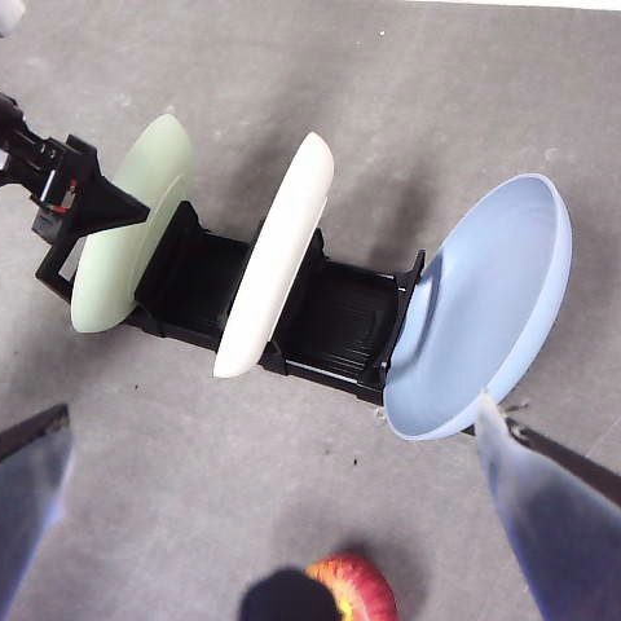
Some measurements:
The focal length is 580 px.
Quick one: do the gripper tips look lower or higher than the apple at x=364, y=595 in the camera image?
higher
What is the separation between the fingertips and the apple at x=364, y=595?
approx. 11.5 inches
